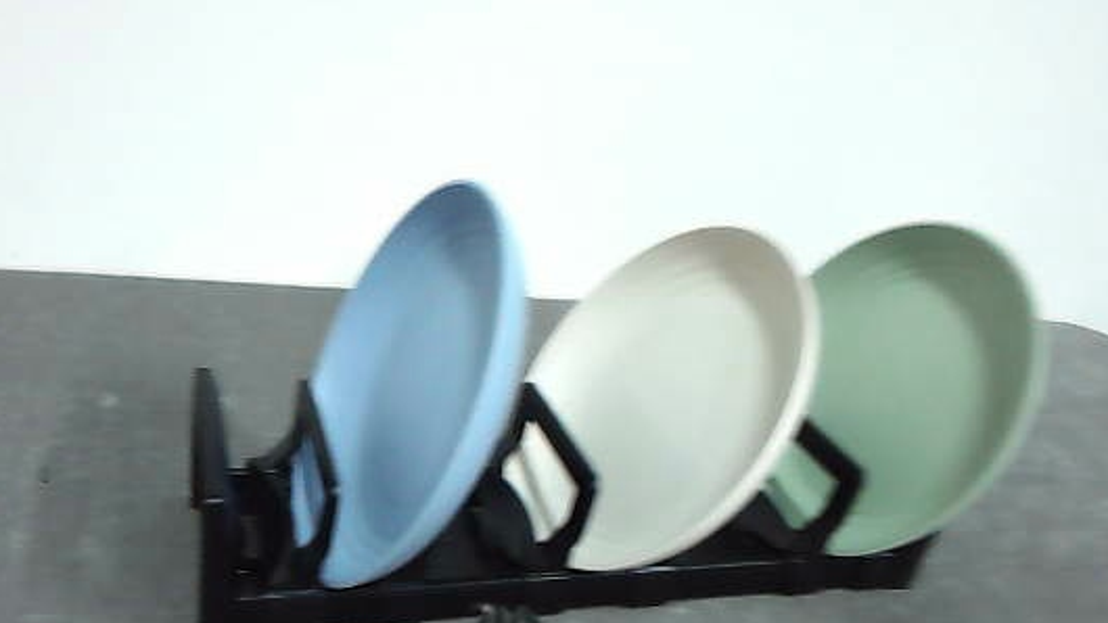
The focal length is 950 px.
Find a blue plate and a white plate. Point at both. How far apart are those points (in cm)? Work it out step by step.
Blue plate: at (423, 375), depth ≈ 47.5 cm
White plate: at (690, 423), depth ≈ 50.4 cm
Difference in the image plane ≈ 14.2 cm
Depth difference = 50.4 - 47.5 = 2.9 cm
Distance = √(difference in the image plane² + depth difference²) = √(14.2² + 2.9²) = 14.5 cm
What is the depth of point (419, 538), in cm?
39.1
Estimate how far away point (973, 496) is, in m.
0.483
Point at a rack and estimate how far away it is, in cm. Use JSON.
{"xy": [243, 575], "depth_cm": 44.0}
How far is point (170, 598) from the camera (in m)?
0.444
